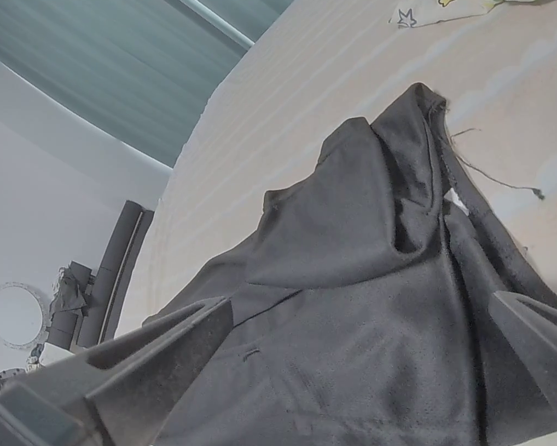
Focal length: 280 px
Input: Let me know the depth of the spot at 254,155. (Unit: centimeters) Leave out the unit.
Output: 45.0
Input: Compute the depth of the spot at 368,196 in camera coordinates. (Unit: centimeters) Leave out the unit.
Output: 17.3
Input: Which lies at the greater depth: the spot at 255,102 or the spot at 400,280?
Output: spot at 255,102
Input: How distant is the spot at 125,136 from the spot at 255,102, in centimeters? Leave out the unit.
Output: 225.3
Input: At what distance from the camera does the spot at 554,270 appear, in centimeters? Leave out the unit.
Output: 8.4
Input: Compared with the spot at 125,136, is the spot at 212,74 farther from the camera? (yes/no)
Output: No.
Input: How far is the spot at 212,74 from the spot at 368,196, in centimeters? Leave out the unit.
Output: 189.6
